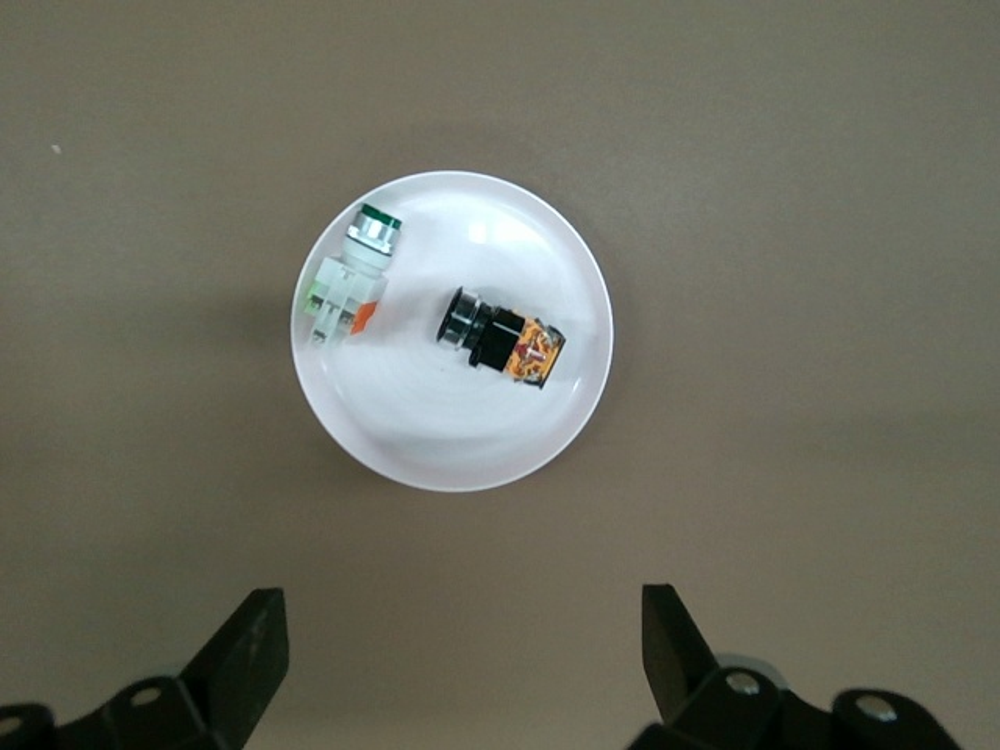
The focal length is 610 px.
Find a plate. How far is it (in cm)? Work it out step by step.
Location: (452, 452)
Edge pixels: (289, 332), (614, 332)
Size in the image = 614 - 289 = 325 px
Actual size ≈ 18.5 cm
Distance from the camera = focal length · actual size / size in the image = 610 · 18.5 / 325 = 34.7 cm
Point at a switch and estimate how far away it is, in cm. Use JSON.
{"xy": [502, 336], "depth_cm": 33.1}
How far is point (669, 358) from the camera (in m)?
0.364
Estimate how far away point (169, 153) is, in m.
0.345
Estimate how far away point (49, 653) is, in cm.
41.1
